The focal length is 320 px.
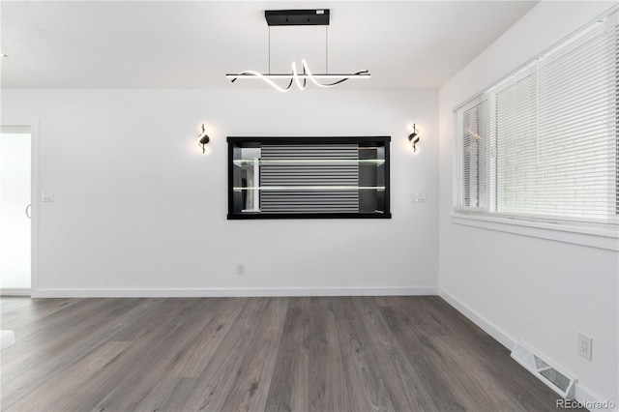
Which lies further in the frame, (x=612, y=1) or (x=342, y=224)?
(x=342, y=224)

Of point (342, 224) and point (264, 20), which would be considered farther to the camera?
point (342, 224)

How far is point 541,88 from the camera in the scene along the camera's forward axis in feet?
7.11

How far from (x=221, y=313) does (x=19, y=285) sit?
2720 millimetres

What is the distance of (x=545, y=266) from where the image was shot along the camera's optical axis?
2092 mm

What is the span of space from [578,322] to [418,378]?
0.97 meters

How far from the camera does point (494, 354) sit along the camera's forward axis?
2.35 m

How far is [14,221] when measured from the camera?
391cm

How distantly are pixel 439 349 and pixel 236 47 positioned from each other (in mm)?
2932

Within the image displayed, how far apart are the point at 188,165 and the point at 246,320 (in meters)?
1.93

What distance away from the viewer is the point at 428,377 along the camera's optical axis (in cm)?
204

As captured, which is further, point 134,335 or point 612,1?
point 134,335

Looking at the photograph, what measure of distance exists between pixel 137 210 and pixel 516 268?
152 inches

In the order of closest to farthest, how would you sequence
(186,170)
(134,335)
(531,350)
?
(531,350) < (134,335) < (186,170)

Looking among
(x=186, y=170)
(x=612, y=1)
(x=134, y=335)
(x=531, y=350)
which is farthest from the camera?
(x=186, y=170)

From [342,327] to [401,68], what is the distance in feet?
8.34

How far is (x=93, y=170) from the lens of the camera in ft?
12.5

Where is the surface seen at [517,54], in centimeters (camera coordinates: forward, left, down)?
(238, -154, -112)

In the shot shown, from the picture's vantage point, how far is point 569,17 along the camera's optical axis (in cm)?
190

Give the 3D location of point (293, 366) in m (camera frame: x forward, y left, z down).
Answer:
(2.19, 0.11, 1.09)

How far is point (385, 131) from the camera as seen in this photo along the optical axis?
12.5 ft

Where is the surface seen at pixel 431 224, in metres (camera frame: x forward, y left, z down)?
(3.82, -1.45, 0.22)

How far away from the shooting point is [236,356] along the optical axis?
2.34 meters
